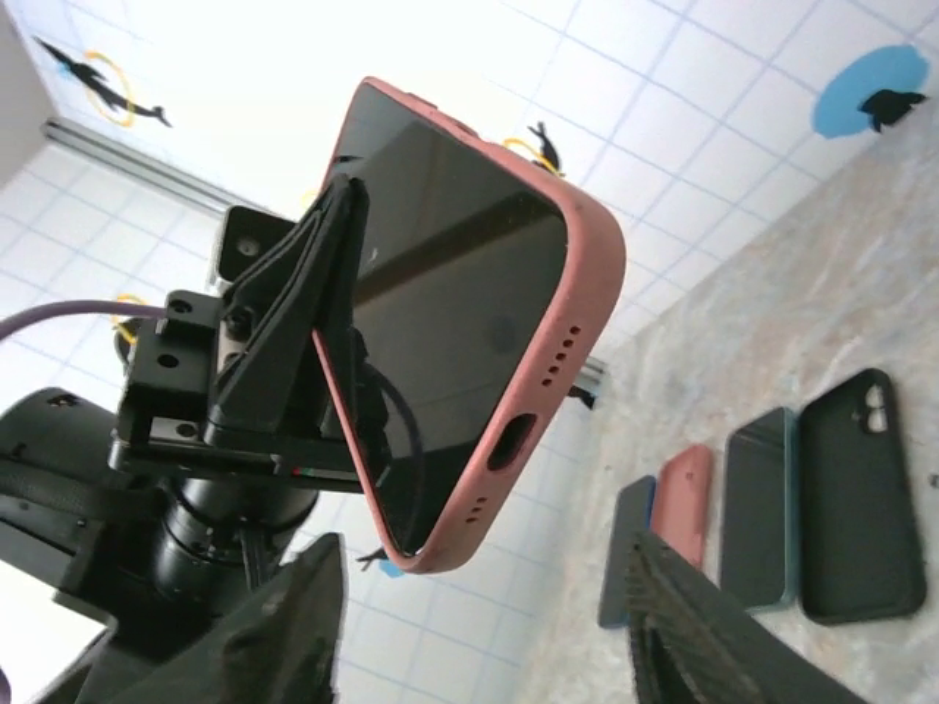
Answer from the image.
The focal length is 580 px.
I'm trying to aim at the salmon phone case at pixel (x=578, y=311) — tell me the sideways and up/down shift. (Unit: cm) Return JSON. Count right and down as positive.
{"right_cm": 1.3, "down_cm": -4.2}
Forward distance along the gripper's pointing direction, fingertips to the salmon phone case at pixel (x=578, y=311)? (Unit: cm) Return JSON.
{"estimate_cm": 0.6}
